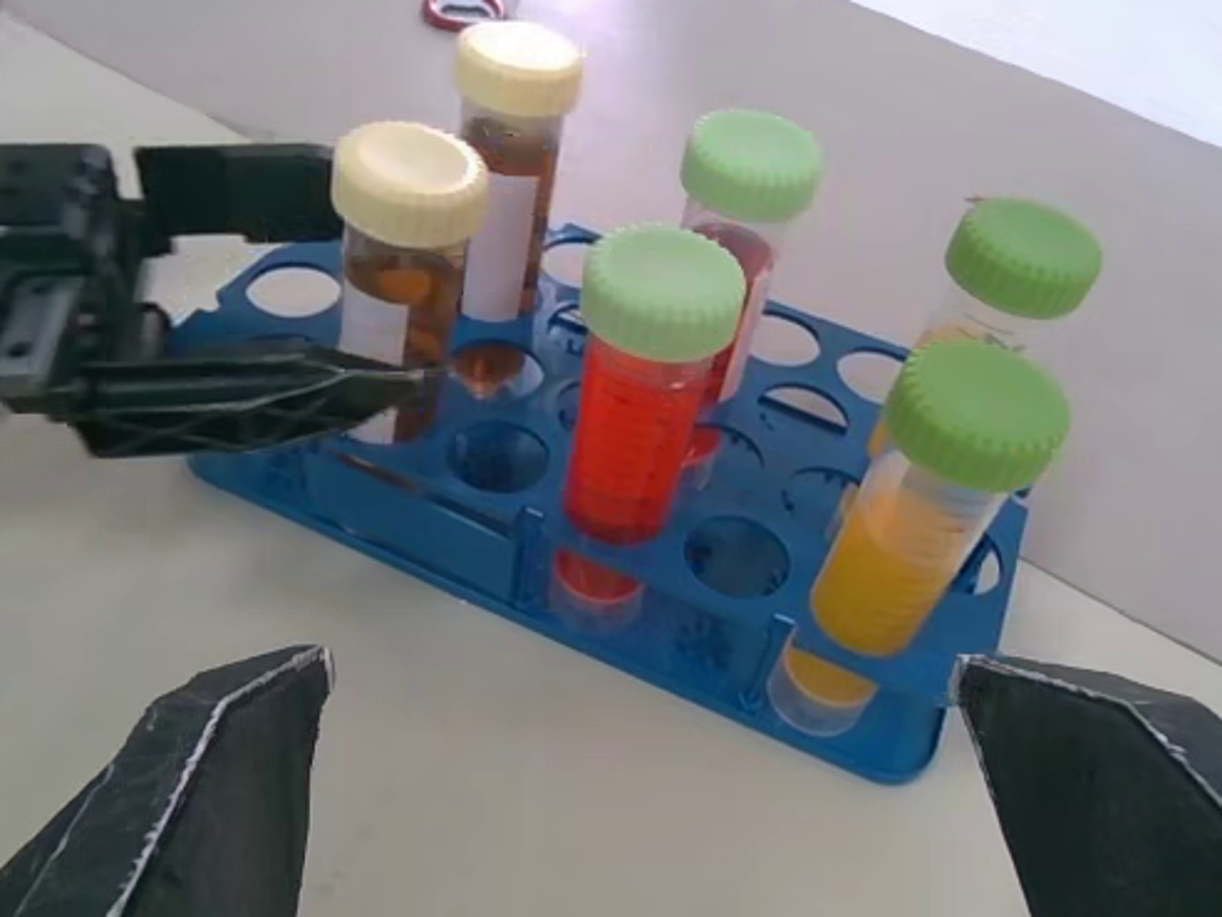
Is the cream cap at pixel 410,182 small enough across to fit a 5.8 centimeters opening? (yes/no)
=> Yes.
What's the distance to the cream cap at pixel 410,182 from the camera position, in cm?
=> 21.7 centimeters.
